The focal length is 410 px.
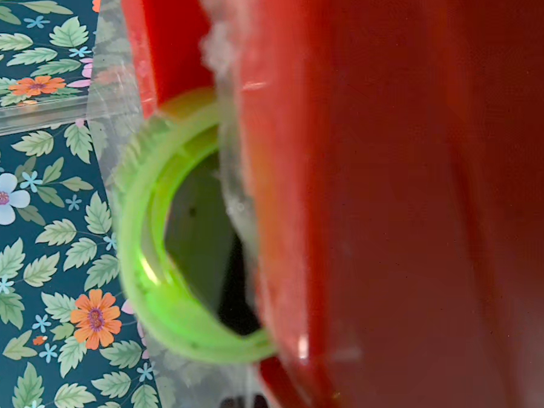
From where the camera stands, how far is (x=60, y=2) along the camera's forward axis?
44.4 cm

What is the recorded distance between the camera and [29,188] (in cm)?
74.2

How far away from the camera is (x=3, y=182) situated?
0.723 metres

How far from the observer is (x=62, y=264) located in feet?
2.496

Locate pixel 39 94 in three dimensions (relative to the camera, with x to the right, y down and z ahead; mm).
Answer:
(-412, -182, 678)

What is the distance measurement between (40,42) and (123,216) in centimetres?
57.8

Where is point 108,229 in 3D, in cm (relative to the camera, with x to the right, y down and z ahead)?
(-33.2, 4.7, 80.4)

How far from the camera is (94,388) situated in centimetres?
77.1

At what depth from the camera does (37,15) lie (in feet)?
1.492

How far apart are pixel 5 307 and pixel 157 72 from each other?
82.1cm

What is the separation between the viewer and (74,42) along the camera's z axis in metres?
0.540

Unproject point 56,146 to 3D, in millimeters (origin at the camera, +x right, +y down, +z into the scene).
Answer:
(-428, -107, 769)

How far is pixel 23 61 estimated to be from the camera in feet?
1.799

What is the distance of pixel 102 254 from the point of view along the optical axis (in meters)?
0.795
